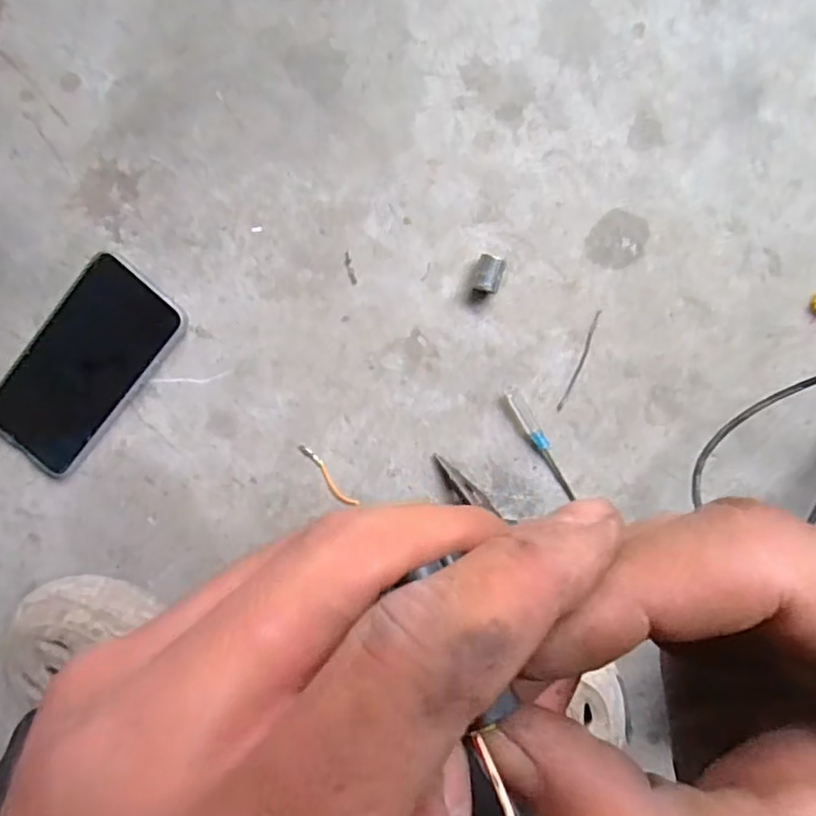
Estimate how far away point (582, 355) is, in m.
0.427
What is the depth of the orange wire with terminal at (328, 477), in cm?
44.6
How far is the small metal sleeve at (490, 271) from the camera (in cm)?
41.3
